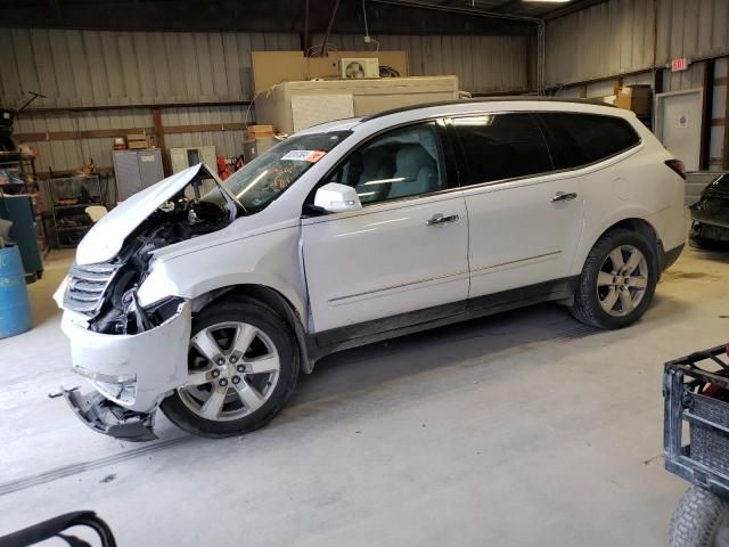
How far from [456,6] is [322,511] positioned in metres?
12.4

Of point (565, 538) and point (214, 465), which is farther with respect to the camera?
point (214, 465)

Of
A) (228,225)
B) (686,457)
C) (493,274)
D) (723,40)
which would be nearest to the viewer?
(686,457)

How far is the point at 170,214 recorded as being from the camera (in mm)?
2883

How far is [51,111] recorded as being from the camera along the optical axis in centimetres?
1036

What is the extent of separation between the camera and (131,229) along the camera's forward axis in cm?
260

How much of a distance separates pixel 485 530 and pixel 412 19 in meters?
12.0

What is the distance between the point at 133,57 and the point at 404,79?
5.54m

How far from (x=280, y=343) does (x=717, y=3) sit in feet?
36.3

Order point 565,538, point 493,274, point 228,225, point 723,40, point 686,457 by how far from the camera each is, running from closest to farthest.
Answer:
point 686,457, point 565,538, point 228,225, point 493,274, point 723,40

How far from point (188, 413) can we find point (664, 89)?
467 inches

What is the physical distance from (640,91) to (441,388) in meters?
10.5

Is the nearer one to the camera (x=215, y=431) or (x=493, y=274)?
(x=215, y=431)

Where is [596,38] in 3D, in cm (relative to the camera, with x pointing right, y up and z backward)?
(527, 535, -1233)

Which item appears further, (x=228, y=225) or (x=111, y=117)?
(x=111, y=117)

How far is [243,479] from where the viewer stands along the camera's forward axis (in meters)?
2.42

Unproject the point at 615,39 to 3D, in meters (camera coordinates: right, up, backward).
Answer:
(5.49, 5.12, -11.85)

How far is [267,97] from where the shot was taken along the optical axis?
9.89 m

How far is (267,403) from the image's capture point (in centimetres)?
278

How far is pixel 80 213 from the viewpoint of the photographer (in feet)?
35.0

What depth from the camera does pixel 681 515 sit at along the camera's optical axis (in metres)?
1.54

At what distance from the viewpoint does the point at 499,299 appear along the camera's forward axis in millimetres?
3424

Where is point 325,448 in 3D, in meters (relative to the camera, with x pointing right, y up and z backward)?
(-0.19, -0.84, -2.61)
